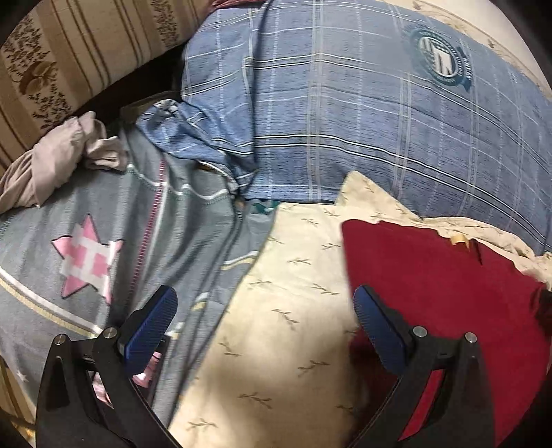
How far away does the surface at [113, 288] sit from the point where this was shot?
16.5 cm

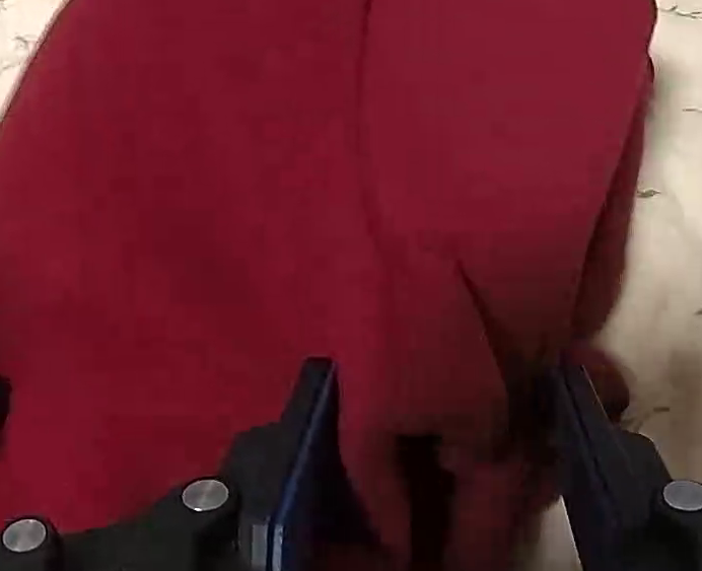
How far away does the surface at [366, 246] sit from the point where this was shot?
13.4 cm

